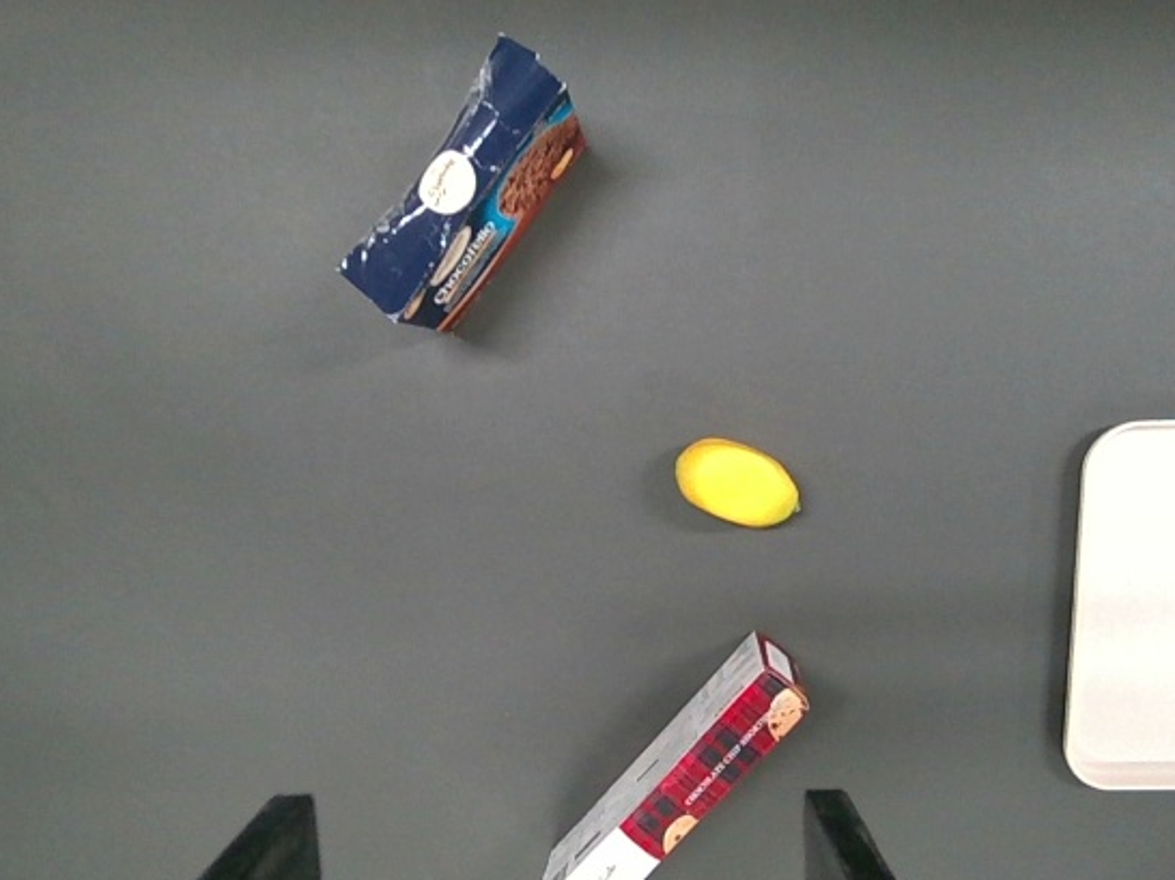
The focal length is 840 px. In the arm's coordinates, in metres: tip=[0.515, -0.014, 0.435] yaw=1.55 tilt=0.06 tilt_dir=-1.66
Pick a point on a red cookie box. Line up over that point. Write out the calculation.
Red cookie box: at (676, 784)
Going straight down, the gripper lands at: (632, 504)
Gap right in the picture ≈ 0.031 m
Gap up in the picture ≈ -0.168 m
Picture right, in the arm's axes = (cos(yaw), sin(yaw)) = (cos(1.55), sin(1.55)) = (0.021, 1.000)
Picture up, in the arm's axes = (-sin(yaw), cos(yaw)) = (-1.000, 0.021)
Move = gap right * picture right + gap up * picture up = 0.031 * (0.021, 1.000) + (-0.168) * (-1.000, 0.021) = (0.169, 0.027) m
Target = tip + move = (0.515, -0.014) + (0.169, 0.027) = (0.684, 0.013) m
Distance to move = sqrt(0.169^2 + 0.027^2) = 0.171 m
Lined up before the move (within 0.02 m)? 0.171 >= 0.02, so no
